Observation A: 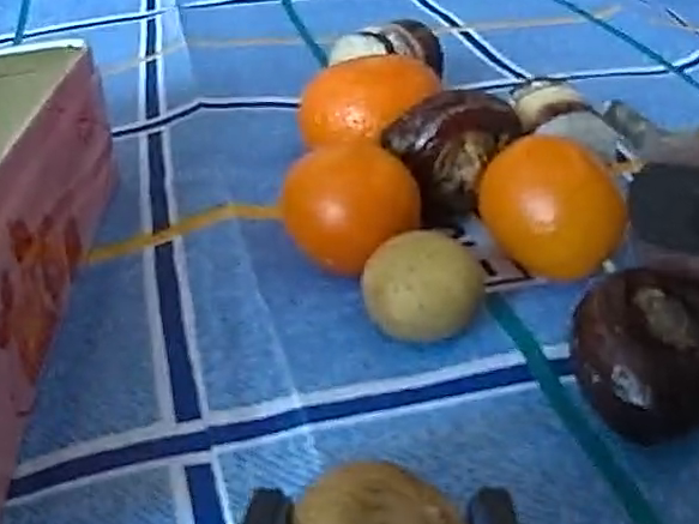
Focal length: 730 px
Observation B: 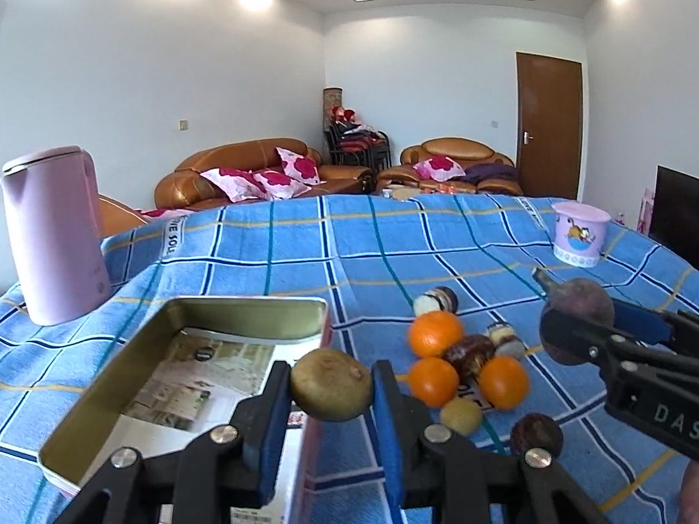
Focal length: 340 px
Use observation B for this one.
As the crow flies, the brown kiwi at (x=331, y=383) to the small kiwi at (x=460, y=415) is 12.6 cm.
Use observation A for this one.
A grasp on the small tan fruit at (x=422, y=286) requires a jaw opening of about 2.8 cm.
